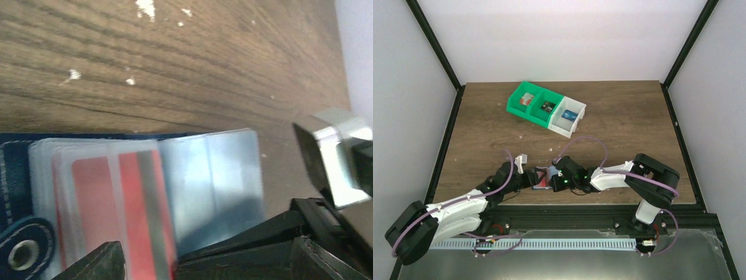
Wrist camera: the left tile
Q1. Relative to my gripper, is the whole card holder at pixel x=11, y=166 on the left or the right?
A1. It's left for the whole card holder at pixel x=11, y=166.

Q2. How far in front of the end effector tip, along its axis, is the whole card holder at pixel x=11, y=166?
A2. Close to 1.9 cm.

